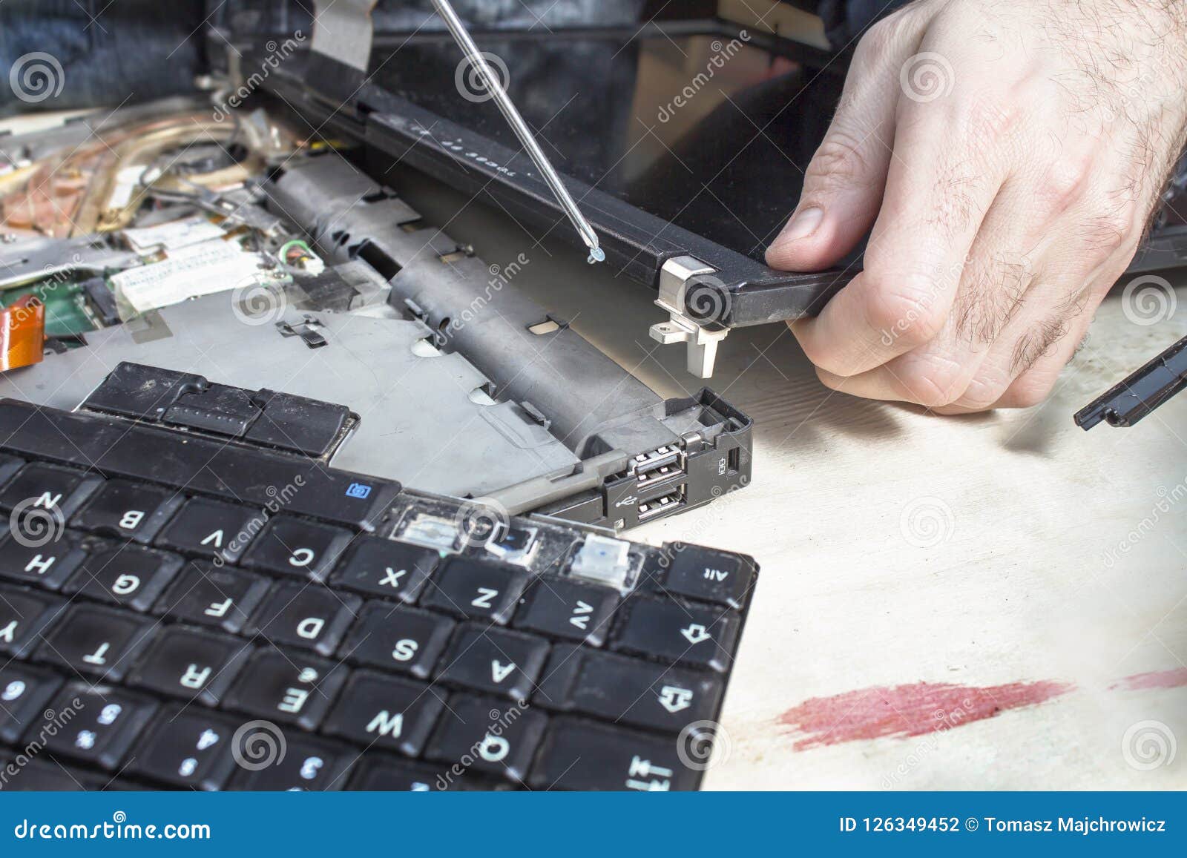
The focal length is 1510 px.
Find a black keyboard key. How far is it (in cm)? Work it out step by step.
Position in the image: (628, 688)
Opposite edges: (543, 679), (718, 703)
Size in the image = sqrt((718 - 543)^2 + (703 - 679)^2) = 177 px
Real size: about 3.1 cm
Depth = focal length * real size / size in the image = 1510 * 3.1 / 177 = 26.4 cm
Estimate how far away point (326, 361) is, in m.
0.372
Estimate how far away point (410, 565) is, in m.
0.286
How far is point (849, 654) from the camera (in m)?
0.321
